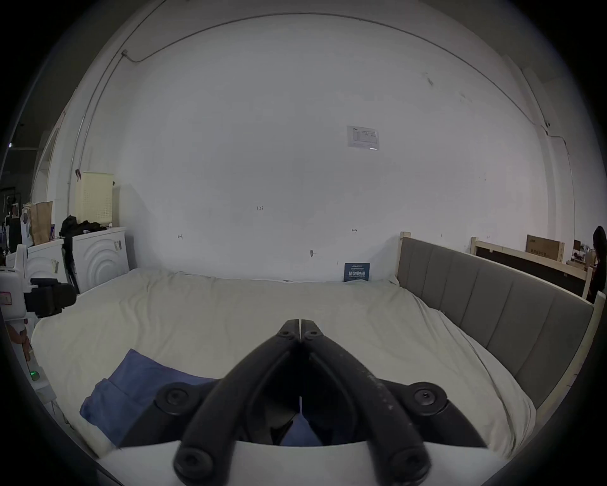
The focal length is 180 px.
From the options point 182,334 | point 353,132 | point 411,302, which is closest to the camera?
point 182,334

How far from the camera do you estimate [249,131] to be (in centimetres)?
103.3

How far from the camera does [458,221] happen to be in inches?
43.70

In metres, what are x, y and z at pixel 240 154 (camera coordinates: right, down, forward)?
(-0.426, -0.595, 1.061)

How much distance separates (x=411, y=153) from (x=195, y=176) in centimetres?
156.7

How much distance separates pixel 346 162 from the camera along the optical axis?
1.069 metres

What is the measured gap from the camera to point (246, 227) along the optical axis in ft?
3.733

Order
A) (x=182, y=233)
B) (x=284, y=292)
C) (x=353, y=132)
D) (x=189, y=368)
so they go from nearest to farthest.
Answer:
(x=189, y=368)
(x=284, y=292)
(x=353, y=132)
(x=182, y=233)

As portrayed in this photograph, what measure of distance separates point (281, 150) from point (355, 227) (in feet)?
2.281

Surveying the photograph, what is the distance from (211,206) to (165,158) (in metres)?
0.641

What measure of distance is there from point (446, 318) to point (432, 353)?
0.200 m

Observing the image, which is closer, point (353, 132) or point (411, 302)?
point (411, 302)

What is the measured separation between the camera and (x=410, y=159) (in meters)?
1.053

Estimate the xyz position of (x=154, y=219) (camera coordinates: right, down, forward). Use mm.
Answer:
(-1226, -195, 1134)

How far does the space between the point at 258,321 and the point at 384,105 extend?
157.7 cm

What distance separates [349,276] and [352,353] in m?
0.733

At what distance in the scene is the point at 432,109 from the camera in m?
0.963

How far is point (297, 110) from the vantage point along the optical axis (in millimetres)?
1007

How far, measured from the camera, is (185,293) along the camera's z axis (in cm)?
81.2

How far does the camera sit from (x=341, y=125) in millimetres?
1025

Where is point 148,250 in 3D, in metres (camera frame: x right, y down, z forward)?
(-1.352, 0.062, 1.176)

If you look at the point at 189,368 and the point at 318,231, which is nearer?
the point at 189,368
